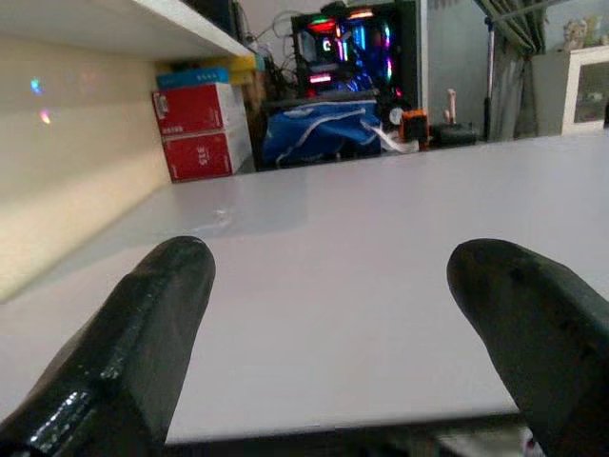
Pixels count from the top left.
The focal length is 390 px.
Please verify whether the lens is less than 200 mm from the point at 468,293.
yes
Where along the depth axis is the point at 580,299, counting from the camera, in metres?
about 0.066 m
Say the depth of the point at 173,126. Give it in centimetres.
about 85.7 cm
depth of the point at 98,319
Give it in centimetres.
about 6.3 cm
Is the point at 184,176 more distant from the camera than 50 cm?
yes
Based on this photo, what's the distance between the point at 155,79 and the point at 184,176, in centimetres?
about 22.7 cm
